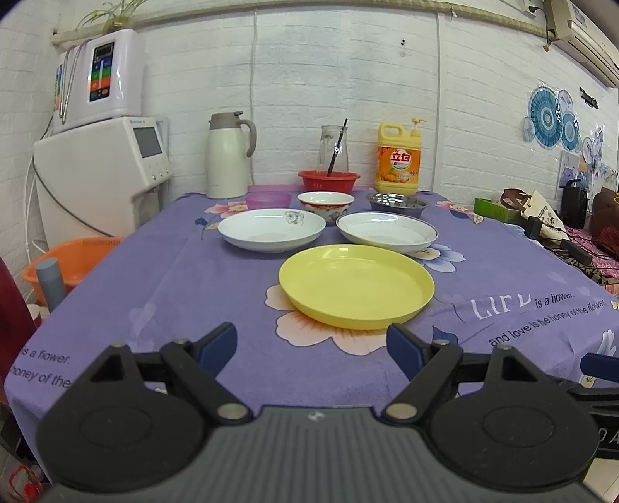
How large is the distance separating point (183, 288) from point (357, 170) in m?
0.79

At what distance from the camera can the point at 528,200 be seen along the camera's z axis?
90.9 cm

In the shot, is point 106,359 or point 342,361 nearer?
point 106,359

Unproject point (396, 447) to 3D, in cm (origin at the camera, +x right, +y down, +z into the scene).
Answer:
(1.5, 3.8, 4.8)

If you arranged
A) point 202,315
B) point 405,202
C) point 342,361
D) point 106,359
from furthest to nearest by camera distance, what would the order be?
1. point 405,202
2. point 202,315
3. point 342,361
4. point 106,359

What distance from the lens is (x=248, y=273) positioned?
37.1cm

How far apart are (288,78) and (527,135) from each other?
1.07 meters

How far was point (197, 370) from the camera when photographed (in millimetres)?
75

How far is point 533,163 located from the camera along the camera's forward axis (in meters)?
1.05

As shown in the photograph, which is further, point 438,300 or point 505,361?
point 438,300

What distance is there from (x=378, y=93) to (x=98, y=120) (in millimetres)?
899

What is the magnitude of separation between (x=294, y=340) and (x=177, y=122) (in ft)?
2.89

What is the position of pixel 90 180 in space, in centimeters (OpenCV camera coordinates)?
(-64.9, -21.8, 60.6)

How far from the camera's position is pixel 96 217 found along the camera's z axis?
0.65 metres

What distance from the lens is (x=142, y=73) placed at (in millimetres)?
634

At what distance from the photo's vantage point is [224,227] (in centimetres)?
46.7

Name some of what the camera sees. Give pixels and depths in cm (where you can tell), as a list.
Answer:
- small purple bowl (269, 200): 61.3 cm
- water dispenser (100, 170)
- white thermos (227, 154): 75.7 cm
- red basket (329, 181): 77.9 cm
- yellow plate (356, 284): 34.9 cm
- steel bowl (399, 203)

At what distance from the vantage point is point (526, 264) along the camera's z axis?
16.56 inches
